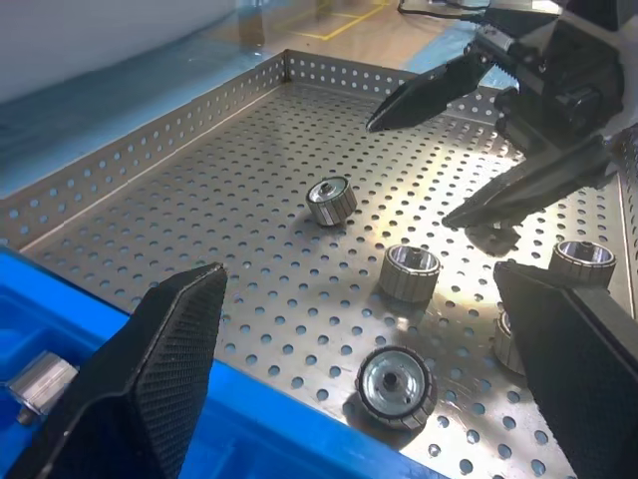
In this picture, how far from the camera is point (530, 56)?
~178 millimeters.
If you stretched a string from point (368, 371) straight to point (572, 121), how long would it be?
~153 millimeters.
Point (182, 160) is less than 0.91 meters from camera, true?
Yes.
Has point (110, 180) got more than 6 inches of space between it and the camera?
Yes.
